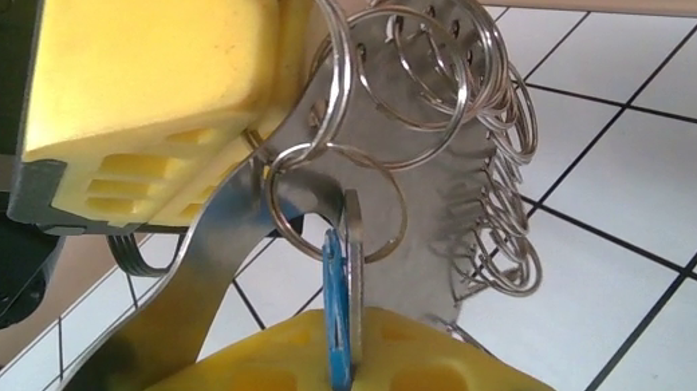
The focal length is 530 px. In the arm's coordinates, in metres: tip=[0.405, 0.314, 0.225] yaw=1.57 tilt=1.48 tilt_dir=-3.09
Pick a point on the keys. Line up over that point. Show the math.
Keys: pixel (334, 280)
Spot straight below the gripper: (345, 340)
Offset right in the image: about 0.009 m (measured parallel to the ground, though from here the point appears left of the landing spot)
Offset up in the image: about -0.006 m (measured parallel to the ground, though from here the point appears above the landing spot)
Image right, in the arm's axes = (cos(yaw), sin(yaw)) = (cos(1.57), sin(1.57)) = (0.001, 1.000)
Image up, in the arm's axes = (-sin(yaw), cos(yaw)) = (-1.000, 0.001)
Move = offset right * image right + offset up * image up = 0.009 * (0.001, 1.000) + (-0.006) * (-1.000, 0.001) = (0.006, 0.009) m
New position = tip + move = (0.405, 0.314) + (0.006, 0.009) = (0.411, 0.323) m
Length of the move = sqrt(0.006^2 + 0.009^2) = 0.011 m
Already lined up (within 0.02 m)? 0.011 < 0.02, so yes
